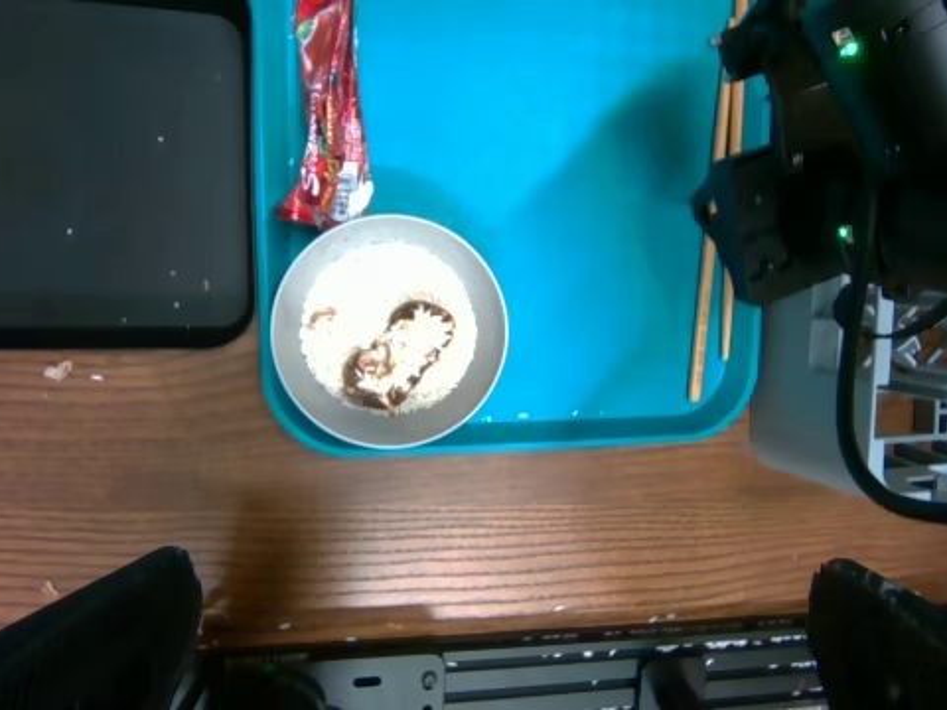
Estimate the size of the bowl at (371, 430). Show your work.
Actual size ≈ 12.4 cm
Opposite edges: (271, 332), (508, 332)
Size in the image = 508 - 271 = 237 px
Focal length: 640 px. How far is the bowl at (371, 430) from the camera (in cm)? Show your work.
Distance = focal length × actual size / size in the image = 640 × 12.4 / 237 = 33.5 cm
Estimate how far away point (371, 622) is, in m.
0.388
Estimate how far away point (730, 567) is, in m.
0.439
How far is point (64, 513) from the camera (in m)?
0.345
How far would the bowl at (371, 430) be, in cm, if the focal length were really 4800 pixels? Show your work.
Distance = focal length × actual size / size in the image = 4800 × 12.4 / 237 = 251.1 cm
